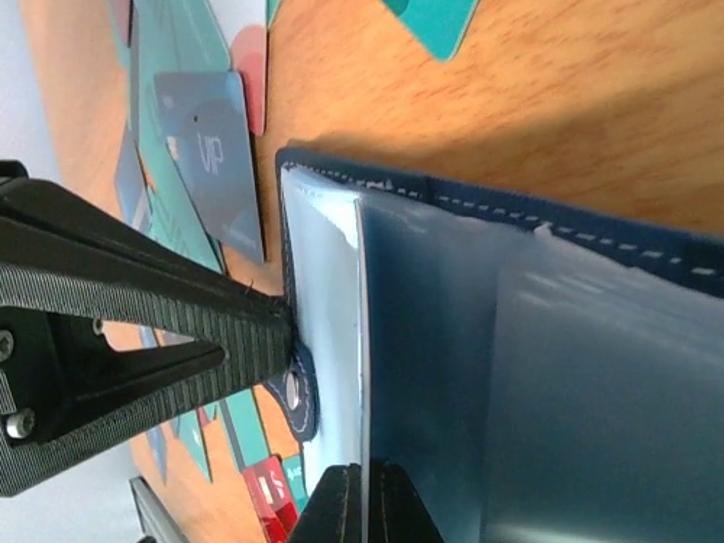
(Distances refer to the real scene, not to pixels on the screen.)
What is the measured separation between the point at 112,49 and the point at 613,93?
276mm

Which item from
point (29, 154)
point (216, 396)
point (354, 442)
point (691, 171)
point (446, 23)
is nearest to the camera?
point (691, 171)

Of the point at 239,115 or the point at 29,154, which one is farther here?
the point at 29,154

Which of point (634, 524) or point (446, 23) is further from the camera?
point (446, 23)

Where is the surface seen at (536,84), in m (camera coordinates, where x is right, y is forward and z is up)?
(0.022, 0.074, 0.024)

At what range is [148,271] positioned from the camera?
0.423 ft

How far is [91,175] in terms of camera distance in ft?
1.441

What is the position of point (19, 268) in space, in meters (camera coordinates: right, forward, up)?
(-0.069, 0.114, 0.001)

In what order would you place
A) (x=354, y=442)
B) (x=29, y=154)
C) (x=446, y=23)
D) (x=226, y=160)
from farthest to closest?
(x=29, y=154) > (x=226, y=160) > (x=354, y=442) > (x=446, y=23)

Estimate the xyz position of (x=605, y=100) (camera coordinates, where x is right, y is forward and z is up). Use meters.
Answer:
(0.028, 0.066, 0.020)

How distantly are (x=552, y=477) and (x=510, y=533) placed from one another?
0.016 metres

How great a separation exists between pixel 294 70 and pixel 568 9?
7.3 centimetres

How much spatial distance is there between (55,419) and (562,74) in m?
0.135

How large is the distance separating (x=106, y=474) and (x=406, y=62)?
77.5 cm

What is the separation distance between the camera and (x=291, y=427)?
14.6cm

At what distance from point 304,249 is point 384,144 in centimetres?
3.1

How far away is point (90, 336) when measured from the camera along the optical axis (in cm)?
15.8

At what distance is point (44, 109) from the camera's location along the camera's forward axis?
0.663m

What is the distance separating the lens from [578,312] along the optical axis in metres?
0.063

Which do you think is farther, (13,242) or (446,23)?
(13,242)

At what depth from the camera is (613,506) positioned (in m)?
0.064

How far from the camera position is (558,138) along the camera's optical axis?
73mm

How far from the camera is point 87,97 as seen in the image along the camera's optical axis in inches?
14.88
